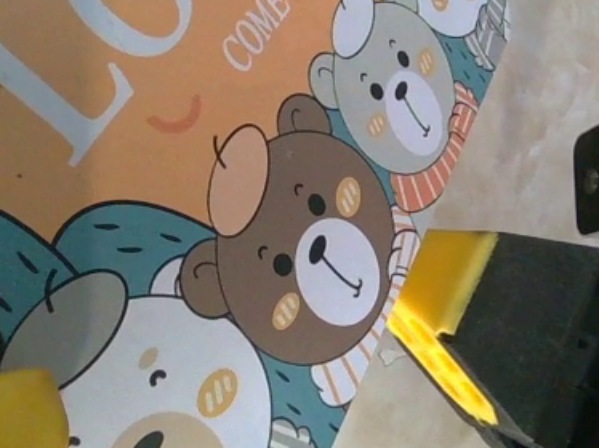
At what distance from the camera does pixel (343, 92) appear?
141 mm
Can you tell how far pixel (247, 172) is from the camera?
122 mm
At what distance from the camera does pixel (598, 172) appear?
228 mm
